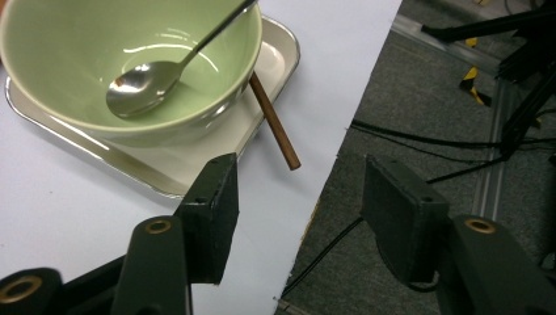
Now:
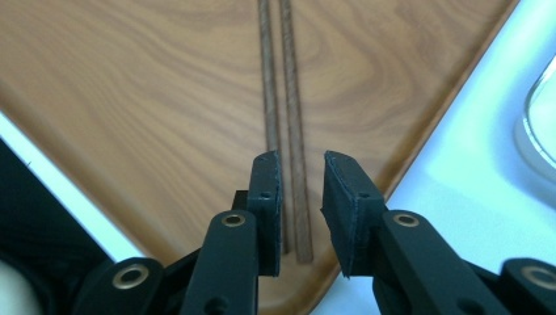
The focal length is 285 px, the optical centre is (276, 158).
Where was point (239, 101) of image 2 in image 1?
out of view
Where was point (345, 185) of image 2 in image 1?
on the gripper
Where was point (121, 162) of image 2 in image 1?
out of view
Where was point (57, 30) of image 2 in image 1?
out of view
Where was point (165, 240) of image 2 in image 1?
out of view
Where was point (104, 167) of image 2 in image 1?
out of view
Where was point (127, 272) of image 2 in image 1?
on the gripper
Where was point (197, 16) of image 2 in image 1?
out of view
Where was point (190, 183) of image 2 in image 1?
out of view
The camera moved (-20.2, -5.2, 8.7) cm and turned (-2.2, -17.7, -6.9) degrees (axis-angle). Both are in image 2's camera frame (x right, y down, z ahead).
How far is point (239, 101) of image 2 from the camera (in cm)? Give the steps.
Match in image 1: out of view, so can't triangulate
Depth by eye ≈ 15.9 cm
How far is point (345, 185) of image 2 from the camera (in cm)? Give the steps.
Match in image 1: it moves with the camera, so can't triangulate
Depth by eye ≈ 8.1 cm
